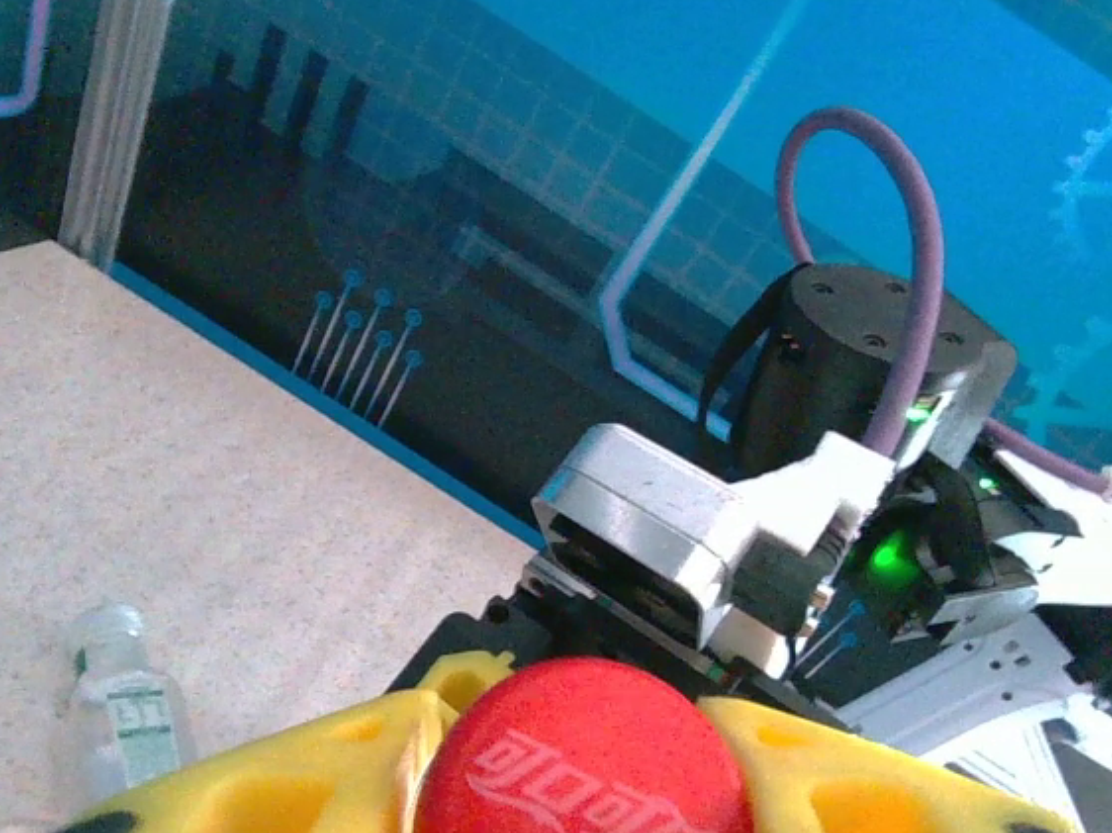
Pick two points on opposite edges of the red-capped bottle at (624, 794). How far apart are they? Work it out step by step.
Real size ≈ 3.0 cm
Edges: (420, 794), (746, 794)
Size in pixels = 746 − 420 = 326 px
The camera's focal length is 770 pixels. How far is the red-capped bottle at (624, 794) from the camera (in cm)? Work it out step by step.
Depth = focal length × real size ÷ size in pixels = 770 × 3.0 ÷ 326 = 7.1 cm
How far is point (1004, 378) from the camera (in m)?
0.225
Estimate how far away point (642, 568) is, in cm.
15.3
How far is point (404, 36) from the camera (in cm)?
65.6
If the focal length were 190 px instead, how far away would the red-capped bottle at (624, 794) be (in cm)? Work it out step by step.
Depth = focal length × real size ÷ size in pixels = 190 × 3.0 ÷ 326 = 1.7 cm
